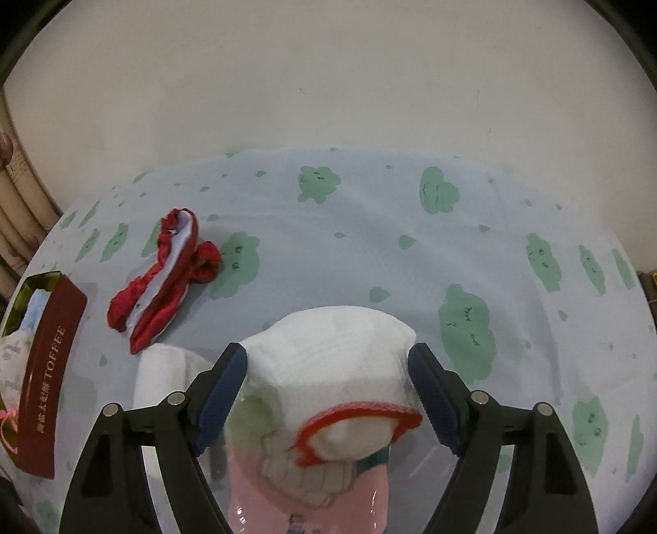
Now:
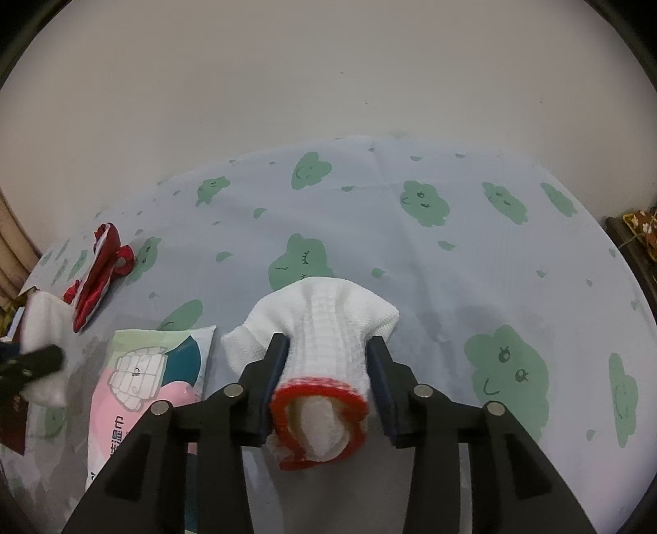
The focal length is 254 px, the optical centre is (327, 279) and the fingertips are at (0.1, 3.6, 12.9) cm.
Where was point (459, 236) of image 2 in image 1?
[570, 306]
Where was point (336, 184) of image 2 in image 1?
[469, 219]
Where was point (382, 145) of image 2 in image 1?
[498, 178]
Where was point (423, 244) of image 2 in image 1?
[550, 313]
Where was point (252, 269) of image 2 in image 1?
[414, 319]
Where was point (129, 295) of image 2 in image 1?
[224, 318]
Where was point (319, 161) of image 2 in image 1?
[445, 181]
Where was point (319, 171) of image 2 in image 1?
[448, 196]
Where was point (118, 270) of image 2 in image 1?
[195, 275]
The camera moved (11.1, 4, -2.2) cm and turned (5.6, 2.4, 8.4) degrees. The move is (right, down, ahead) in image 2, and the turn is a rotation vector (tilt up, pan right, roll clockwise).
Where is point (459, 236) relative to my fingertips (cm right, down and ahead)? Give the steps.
Same point in image 1: (570, 306)
Lens distortion: too large to triangulate
Depth by eye ≈ 17.6 cm
Right of the camera ≈ 10.2 cm
Down from the camera ≈ -3.3 cm
Offset = (right, down, depth) - fingertips = (10.2, -3.3, 17.6) - (0.1, 3.6, 12.9) = (10.1, -6.9, 4.7) cm
Between the fingers? no
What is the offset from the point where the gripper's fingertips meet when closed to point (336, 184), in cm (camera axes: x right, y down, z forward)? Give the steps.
Same point in image 1: (469, 219)
Lens distortion: too large to triangulate
Depth by eye ≈ 24.1 cm
Right of the camera ≈ 0.9 cm
Down from the camera ≈ -9.4 cm
Offset = (right, down, depth) - fingertips = (0.9, -9.4, 24.1) - (0.1, 3.6, 12.9) = (0.8, -13.0, 11.2) cm
Between the fingers? no
